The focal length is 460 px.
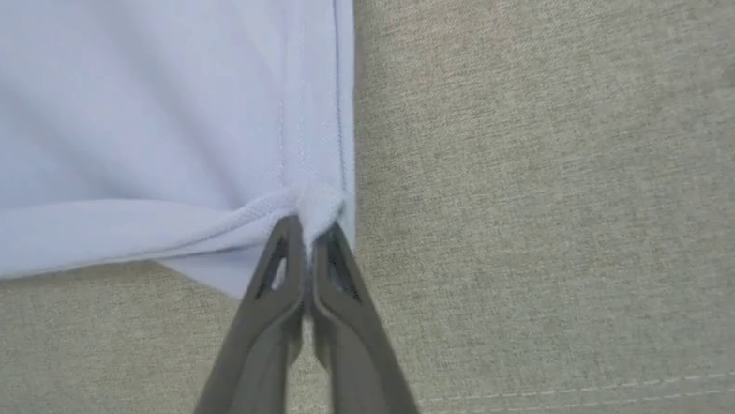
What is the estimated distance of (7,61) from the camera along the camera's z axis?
0.203 m

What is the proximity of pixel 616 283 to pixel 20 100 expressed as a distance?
256 mm

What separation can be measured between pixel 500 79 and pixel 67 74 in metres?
0.184

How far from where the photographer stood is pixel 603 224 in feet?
0.512

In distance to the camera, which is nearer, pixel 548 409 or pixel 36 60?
pixel 548 409

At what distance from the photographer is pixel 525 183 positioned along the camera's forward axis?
160 mm

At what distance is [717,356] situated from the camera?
0.153 metres

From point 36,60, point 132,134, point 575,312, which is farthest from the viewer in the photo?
point 36,60

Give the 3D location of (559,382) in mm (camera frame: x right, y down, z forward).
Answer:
(59, 54, 156)

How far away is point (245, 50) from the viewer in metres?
0.168

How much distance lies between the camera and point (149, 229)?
0.491ft

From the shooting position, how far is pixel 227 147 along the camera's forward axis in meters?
0.162

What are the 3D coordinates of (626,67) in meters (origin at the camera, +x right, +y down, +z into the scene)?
(0.081, -0.044, 0.158)

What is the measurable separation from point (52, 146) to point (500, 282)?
19.2 centimetres

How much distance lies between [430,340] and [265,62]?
11.2cm

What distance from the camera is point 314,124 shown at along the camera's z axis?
0.140 meters

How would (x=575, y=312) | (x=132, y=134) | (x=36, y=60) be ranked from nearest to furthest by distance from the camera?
1. (x=575, y=312)
2. (x=132, y=134)
3. (x=36, y=60)

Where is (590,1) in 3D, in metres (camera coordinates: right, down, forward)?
(0.073, -0.068, 0.162)

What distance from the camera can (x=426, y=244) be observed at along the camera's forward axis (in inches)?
6.36

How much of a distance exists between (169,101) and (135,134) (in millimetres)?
21

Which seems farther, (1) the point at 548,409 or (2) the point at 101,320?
(2) the point at 101,320

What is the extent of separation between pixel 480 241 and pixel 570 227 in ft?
0.089

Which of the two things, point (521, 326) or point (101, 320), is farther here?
point (101, 320)
